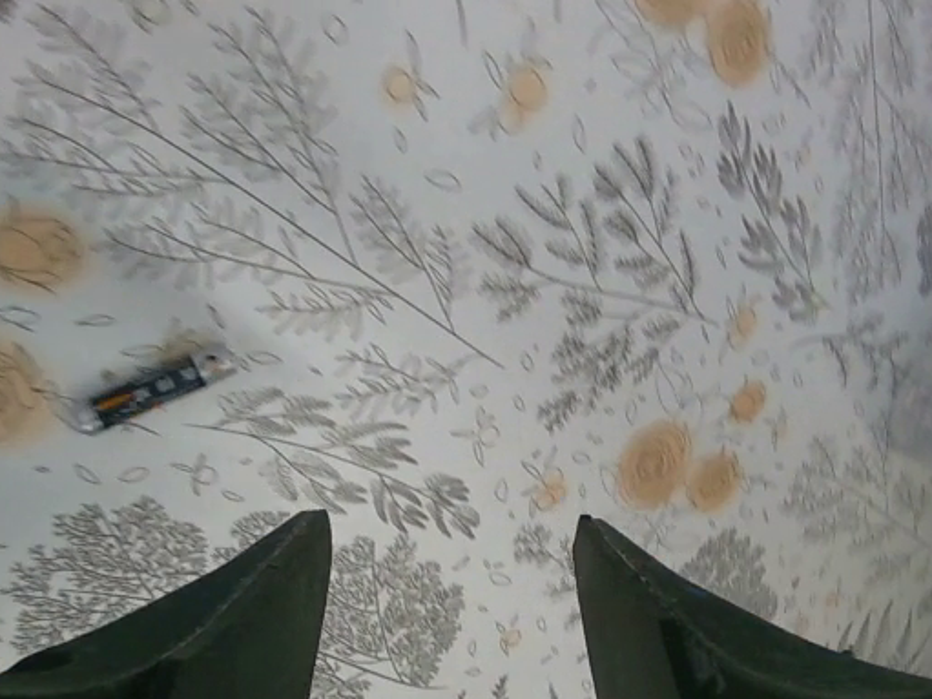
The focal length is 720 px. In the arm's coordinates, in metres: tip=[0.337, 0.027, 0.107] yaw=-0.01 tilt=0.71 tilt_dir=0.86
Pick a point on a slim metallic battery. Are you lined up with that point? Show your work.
Slim metallic battery: pixel (210, 364)
Where the gripper would land if lowered straight down: (313, 413)
Error right in the image ≈ -0.029 m
Error up in the image ≈ 0.019 m
Image right, in the arm's axes = (cos(yaw), sin(yaw)) = (cos(-0.01), sin(-0.01)) = (1.000, -0.010)
Image up, in the arm's axes = (-sin(yaw), cos(yaw)) = (0.010, 1.000)
Move = error right · image right + error up · image up = -0.029 · (1.000, -0.010) + 0.019 · (0.010, 1.000) = (-0.029, 0.019) m
Target = tip + move = (0.337, 0.027) + (-0.029, 0.019) = (0.308, 0.046) m
Length of the move = √((-0.029)² + 0.019²) = 0.035 m
Lined up (within 0.02 m)? 0.035 ≥ 0.02, so no
